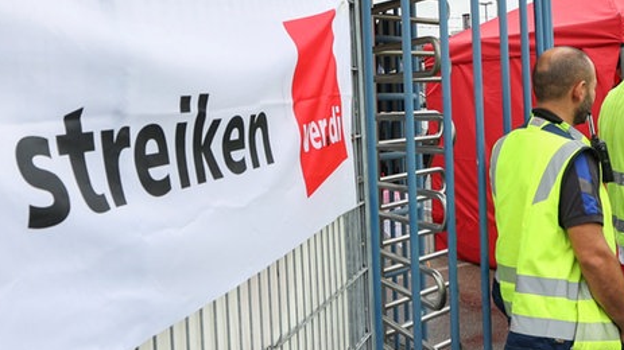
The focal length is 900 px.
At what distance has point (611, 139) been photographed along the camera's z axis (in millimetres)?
4343

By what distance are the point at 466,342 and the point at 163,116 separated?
570cm

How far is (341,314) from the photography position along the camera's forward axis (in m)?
3.03

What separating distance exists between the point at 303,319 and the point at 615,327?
107cm

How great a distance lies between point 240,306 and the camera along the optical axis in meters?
2.09

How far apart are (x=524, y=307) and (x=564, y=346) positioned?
0.18 metres

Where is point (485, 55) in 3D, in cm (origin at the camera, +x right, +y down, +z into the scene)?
(164, -112, 857)

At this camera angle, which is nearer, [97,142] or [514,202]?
[97,142]

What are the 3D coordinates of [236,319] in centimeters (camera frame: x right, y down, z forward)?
(-18, 34, 208)

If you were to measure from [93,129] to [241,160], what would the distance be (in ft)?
2.01

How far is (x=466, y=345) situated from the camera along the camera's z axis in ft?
22.5

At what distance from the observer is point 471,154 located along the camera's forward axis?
9076 millimetres

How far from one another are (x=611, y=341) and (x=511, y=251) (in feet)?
1.42

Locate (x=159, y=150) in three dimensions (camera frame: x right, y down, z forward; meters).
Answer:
(-0.27, -0.04, 1.58)

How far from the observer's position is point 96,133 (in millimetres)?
1386

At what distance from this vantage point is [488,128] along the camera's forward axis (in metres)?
9.38

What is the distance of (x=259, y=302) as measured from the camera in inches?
86.7

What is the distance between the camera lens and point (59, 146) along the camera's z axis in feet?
4.25

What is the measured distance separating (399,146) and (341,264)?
1.20m
